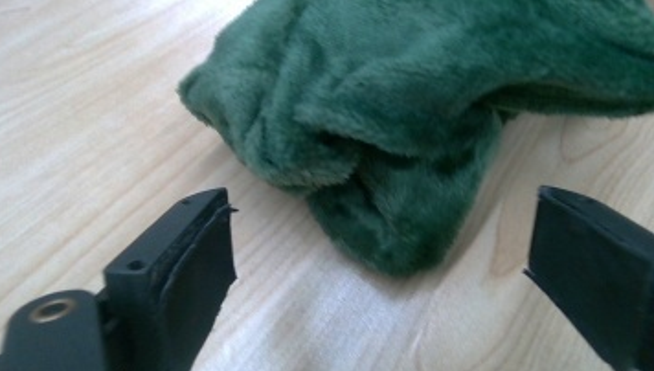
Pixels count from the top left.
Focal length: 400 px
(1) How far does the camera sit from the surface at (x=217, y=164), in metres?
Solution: Approx. 0.168 m.
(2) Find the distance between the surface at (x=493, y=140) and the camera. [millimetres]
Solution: Approx. 127 mm.
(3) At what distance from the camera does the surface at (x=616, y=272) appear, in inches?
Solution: Approx. 2.7 in.
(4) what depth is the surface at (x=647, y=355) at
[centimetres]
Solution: Approx. 6.4 cm.
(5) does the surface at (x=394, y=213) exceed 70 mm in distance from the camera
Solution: Yes.
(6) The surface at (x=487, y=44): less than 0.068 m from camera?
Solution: No.
